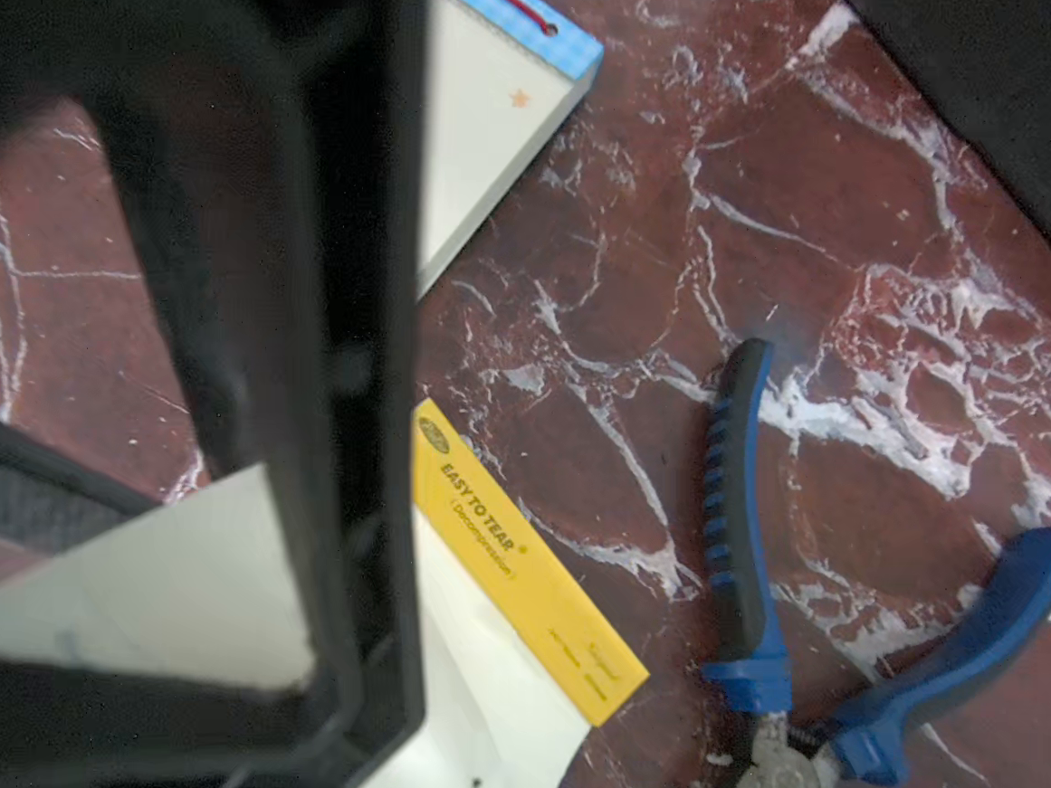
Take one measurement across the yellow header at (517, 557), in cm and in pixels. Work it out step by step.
Physical span ≈ 2.0 cm
Edges: (481, 587), (541, 539)
Apparent span = √((541 − 481)² + (587 − 539)²) = 77 px
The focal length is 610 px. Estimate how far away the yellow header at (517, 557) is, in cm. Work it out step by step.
Depth = focal length × physical span / apparent span = 610 × 2.0 / 77 = 15.8 cm
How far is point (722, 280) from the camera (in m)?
0.222
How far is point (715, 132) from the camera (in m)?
0.238
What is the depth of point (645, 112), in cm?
23.7
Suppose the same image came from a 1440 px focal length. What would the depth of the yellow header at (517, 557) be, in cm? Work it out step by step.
Depth = focal length × physical span / apparent span = 1440 × 2.0 / 77 = 37.4 cm
